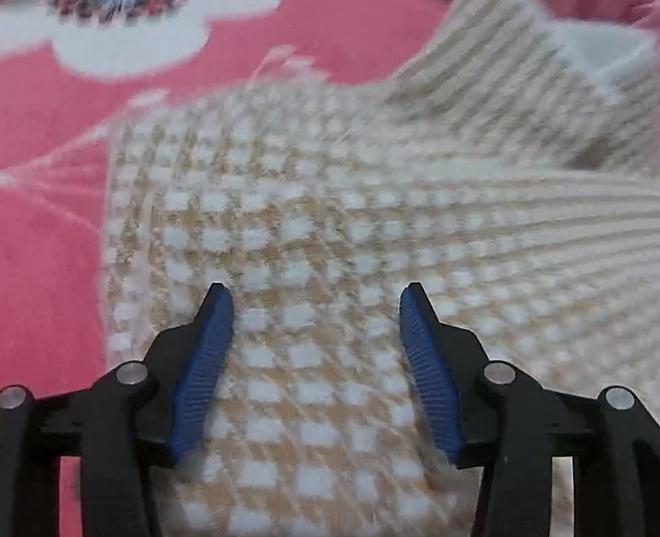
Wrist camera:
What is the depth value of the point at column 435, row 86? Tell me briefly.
Looking through the camera, the point at column 435, row 86 is about 7.9 in away.
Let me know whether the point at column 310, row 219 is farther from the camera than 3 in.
Yes
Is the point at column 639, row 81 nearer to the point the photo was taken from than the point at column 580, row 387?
No
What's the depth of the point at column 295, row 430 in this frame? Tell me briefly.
Looking through the camera, the point at column 295, row 430 is about 4.3 in away.
